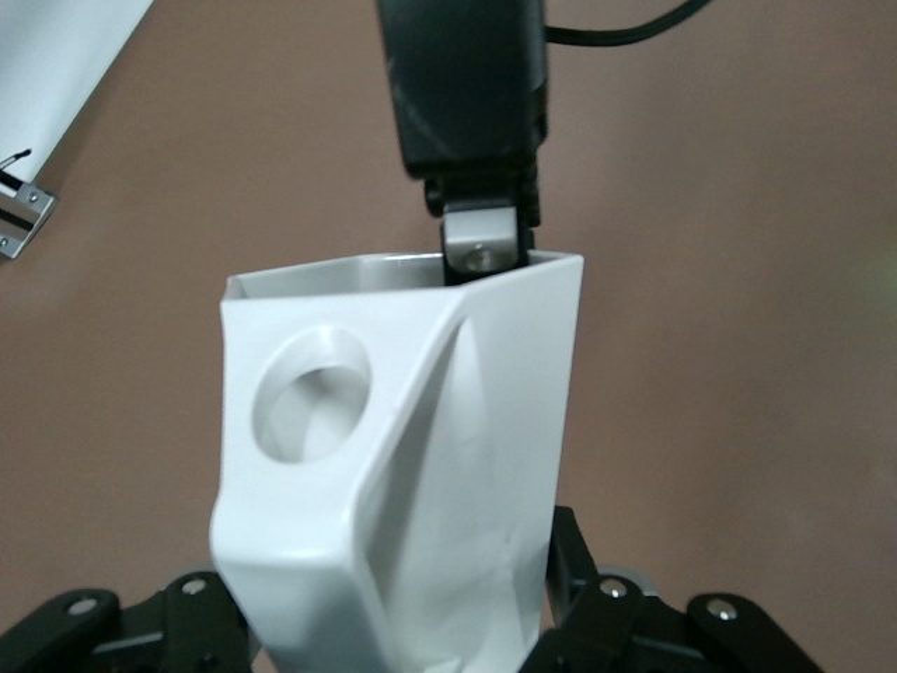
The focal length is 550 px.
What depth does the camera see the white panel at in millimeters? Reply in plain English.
The white panel sits about 630 millimeters away.
